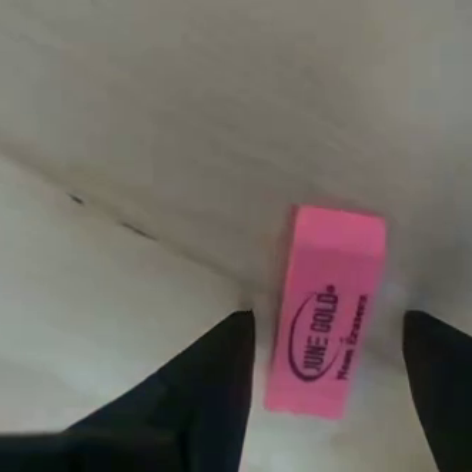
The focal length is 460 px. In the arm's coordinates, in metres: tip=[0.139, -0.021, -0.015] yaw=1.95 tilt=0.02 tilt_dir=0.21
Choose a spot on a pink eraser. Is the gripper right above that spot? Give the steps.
Pink eraser: pixel (327, 314)
Where the gripper would land: (337, 330)
Gap right in the picture: about -0.003 m
Gap up in the picture: about 0.008 m
Picture right, in the arm's axes = (cos(yaw), sin(yaw)) = (cos(1.95), sin(1.95)) = (-0.370, 0.929)
Picture up, in the arm's axes = (-sin(yaw), cos(yaw)) = (-0.929, -0.370)
Move = gap right * picture right + gap up * picture up = -0.003 * (-0.370, 0.929) + 0.008 * (-0.929, -0.370) = (-0.006, -0.006) m
Target = tip + move = (0.139, -0.021) + (-0.006, -0.006) = (0.133, -0.027) m
Length of the move = sqrt((-0.006)^2 + (-0.006)^2) = 0.008 m
Lined up (within 0.02 m)? 0.008 < 0.02, so yes
